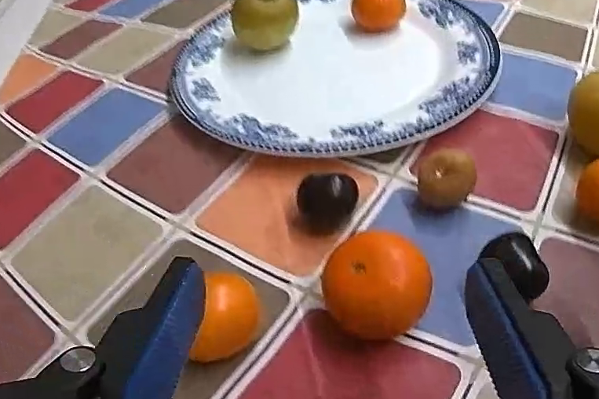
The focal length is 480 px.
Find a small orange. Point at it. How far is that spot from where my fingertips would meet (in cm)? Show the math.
Where the fingertips would meet: at (333, 267), depth ≈ 13.1 cm
Small orange: at (377, 280), depth ≈ 15.8 cm
Ahead = object depth − fingertip depth = 15.8 − 13.1 = 2.7 cm
Right of the fingertips ≈ 1.5 cm
Down from the fingertips ≈ 1.2 cm
Total distance = √(ahead² + right² + down²) = √(2.7² + 1.5² + 1.2²) = 3.3 cm
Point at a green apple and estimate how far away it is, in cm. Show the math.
Pixel: (263, 13)
Edges: (231, 17), (297, 17)
Apparent size = 297 − 231 = 66 px
Physical size ≈ 4.5 cm
Distance = focal length × physical size / apparent size = 480 × 4.5 / 66 = 32.7 cm
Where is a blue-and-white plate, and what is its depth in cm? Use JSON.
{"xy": [341, 92], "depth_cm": 29.1}
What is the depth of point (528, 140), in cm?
25.0
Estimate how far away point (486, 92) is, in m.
0.26
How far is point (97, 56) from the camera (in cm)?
36.7
